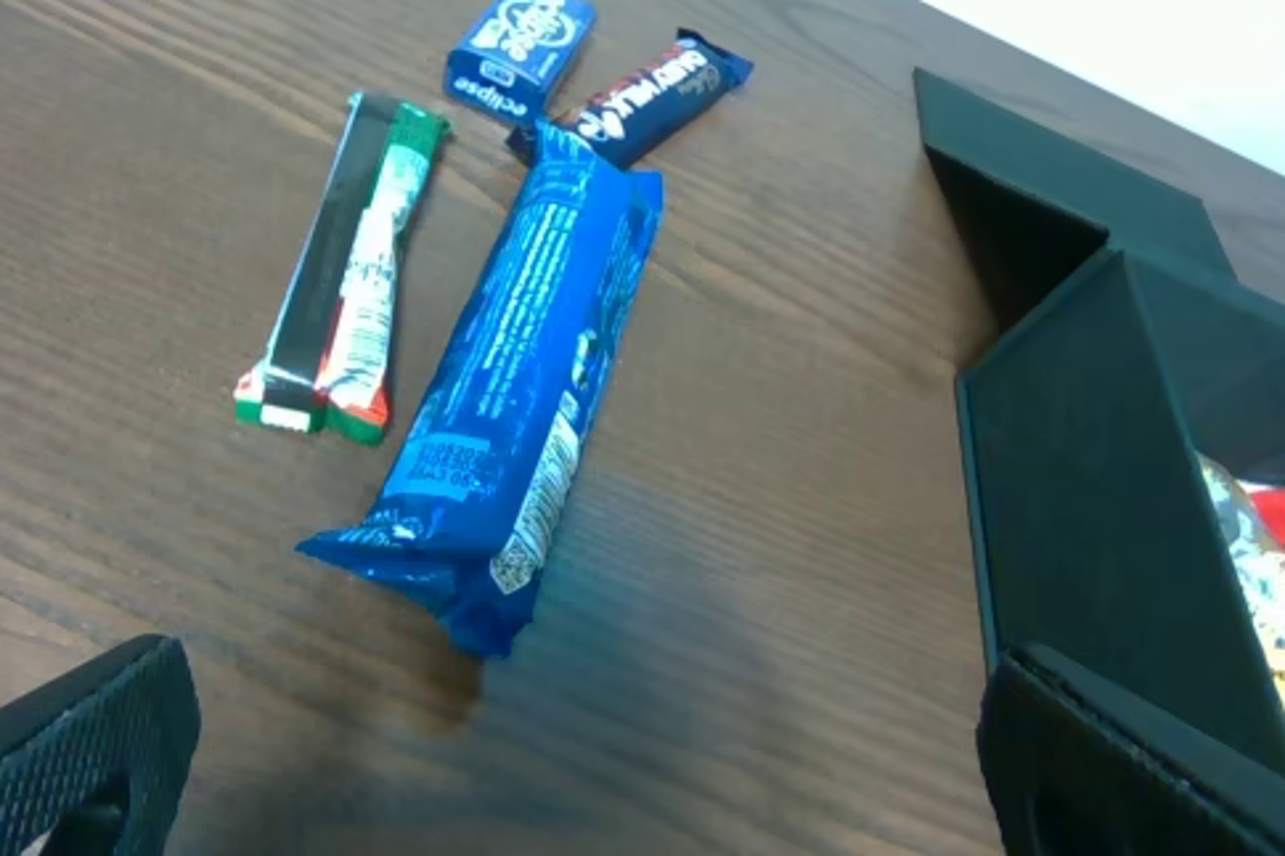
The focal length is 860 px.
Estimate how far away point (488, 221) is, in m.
0.301
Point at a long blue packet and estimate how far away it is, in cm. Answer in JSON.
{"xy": [449, 541], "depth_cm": 18.6}
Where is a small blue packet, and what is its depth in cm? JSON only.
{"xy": [507, 62], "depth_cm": 32.4}
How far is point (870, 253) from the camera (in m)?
0.370
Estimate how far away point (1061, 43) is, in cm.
57.6
